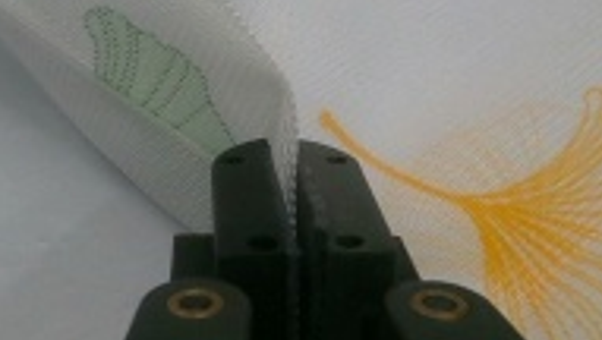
When you look at this photo, can you tell me which of the two, point (483,58) or point (48,136), is positioned farther away from the camera that took it?
[A] point (483,58)
[B] point (48,136)
A
Determine whether point (480,92) is positioned at a distance of less than 32 centimeters from the camera.
[A] Yes
[B] No
A
How far is point (4,89) from where the picture was taken?
[A] 54.7 centimeters
[B] 26.2 centimeters
[C] 114.0 centimeters
[D] 12.6 centimeters
D
